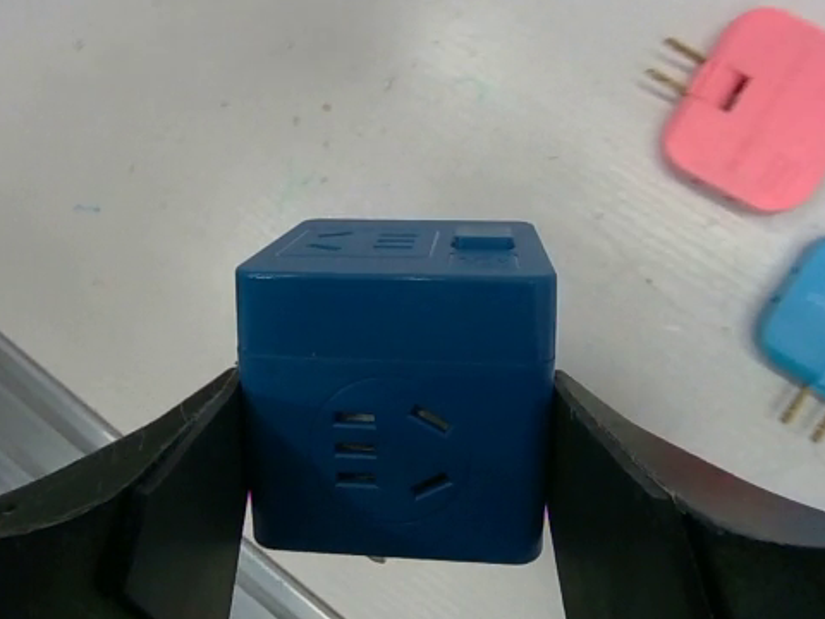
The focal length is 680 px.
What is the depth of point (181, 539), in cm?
9.7
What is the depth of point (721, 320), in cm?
26.2
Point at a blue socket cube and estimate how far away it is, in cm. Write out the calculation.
Location: (396, 341)
Endpoints: (243, 389), (551, 393)
Apparent span = sqrt((551 - 243)**2 + (393 - 389)**2) = 308 px
Actual span ~ 5.7 cm
Depth = focal length * actual span / apparent span = 680 * 5.7 / 308 = 12.6 cm
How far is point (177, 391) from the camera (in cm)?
32.2
